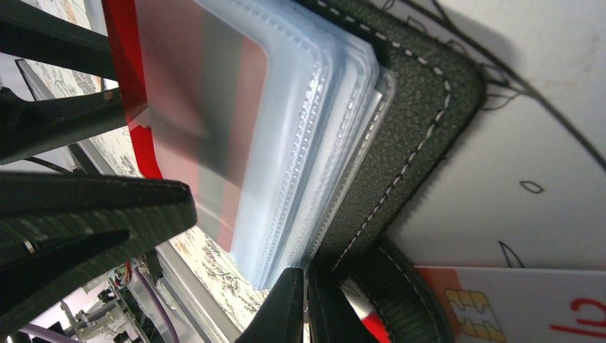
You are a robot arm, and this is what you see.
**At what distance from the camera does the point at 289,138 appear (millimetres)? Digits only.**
64

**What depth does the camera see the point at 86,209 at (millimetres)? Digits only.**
61

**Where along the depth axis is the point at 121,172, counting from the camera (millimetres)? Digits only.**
266

